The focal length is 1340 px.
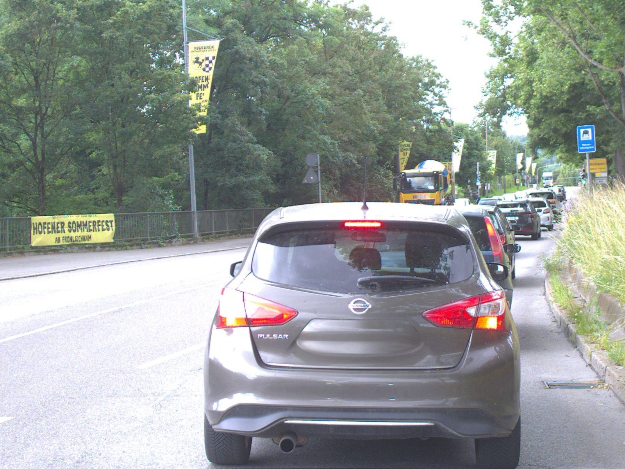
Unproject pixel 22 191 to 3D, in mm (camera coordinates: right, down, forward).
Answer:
(-9521, -1391, 43985)

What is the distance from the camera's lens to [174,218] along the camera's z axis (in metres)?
47.1

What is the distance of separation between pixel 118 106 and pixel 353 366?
40763 millimetres

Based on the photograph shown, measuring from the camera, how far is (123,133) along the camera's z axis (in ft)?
159

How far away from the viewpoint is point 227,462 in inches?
294

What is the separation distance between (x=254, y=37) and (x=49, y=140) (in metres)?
13.7

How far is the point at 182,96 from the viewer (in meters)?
46.3

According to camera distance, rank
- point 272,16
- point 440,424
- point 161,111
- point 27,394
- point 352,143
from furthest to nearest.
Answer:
point 352,143, point 272,16, point 161,111, point 27,394, point 440,424

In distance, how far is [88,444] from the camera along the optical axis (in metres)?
8.47

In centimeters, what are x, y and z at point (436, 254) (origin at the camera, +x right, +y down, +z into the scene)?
(68, 11, 729)

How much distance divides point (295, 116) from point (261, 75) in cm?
526

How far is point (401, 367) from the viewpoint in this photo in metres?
7.04

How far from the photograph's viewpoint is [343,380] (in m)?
7.00

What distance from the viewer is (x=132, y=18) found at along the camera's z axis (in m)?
45.7

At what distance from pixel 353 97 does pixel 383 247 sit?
6503 cm

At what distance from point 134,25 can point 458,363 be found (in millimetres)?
40447

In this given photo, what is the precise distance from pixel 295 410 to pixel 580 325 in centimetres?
874

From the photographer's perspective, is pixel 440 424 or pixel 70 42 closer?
pixel 440 424

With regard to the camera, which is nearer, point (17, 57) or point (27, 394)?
point (27, 394)

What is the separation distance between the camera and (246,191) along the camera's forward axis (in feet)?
205

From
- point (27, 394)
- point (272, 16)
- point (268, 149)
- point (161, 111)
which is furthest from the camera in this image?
point (272, 16)

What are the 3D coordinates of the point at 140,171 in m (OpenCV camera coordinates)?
(-6.10, -2.21, 47.55)

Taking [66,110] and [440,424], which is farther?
[66,110]
